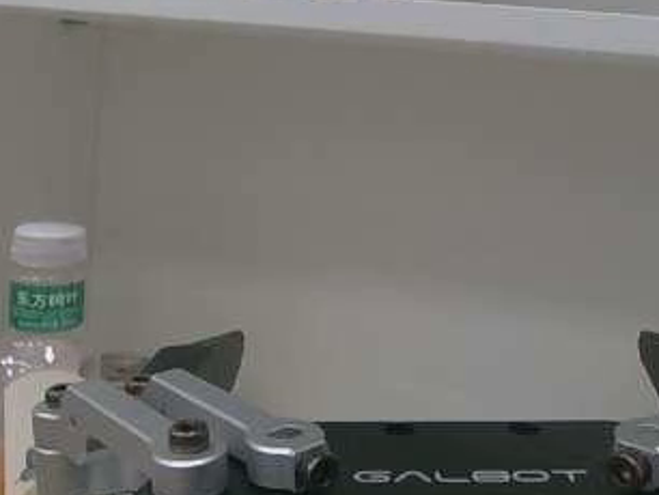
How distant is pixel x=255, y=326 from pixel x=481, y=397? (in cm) roughly 18.8 centimeters
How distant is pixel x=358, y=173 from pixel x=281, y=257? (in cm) roughly 9.3 centimeters
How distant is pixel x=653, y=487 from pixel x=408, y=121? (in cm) roughly 52.5 centimeters
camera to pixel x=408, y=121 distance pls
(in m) Its depth is about 0.636 meters.
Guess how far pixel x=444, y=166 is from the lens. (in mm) 635 millimeters.
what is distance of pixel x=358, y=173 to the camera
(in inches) Its depth is about 25.7 inches.
